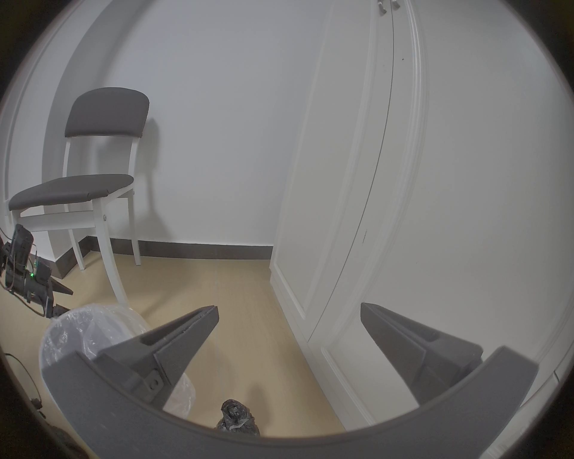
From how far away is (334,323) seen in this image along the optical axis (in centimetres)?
30.2

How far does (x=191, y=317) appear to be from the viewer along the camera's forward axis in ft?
0.22

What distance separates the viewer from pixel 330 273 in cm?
33.5

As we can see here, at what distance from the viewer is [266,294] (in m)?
0.67

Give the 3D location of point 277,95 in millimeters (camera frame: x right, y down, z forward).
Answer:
(-46, -664, 616)

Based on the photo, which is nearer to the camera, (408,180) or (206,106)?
(408,180)

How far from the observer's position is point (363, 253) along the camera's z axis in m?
0.26

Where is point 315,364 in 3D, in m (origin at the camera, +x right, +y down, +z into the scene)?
(0.082, 0.384, 0.354)

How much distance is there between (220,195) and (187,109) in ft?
1.44

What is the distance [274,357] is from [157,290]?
20.68 inches

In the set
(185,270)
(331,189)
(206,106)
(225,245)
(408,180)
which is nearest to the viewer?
(408,180)

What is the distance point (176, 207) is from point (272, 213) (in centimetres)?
50.5

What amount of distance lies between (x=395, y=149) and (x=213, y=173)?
28.05 inches

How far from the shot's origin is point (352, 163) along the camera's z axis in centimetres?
28.9

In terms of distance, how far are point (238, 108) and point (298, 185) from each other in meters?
0.50

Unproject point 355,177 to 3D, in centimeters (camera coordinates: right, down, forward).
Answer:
(13.6, -10.5, 28.3)

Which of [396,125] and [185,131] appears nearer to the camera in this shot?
[396,125]

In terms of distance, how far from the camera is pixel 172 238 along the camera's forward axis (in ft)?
2.27

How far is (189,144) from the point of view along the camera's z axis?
1.878ft

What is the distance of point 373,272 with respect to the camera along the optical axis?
0.23 meters

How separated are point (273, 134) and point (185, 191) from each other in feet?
1.67

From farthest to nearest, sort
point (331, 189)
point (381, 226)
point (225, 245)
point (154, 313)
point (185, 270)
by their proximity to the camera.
point (225, 245) > point (185, 270) > point (154, 313) > point (331, 189) > point (381, 226)

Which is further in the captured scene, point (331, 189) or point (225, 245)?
point (225, 245)
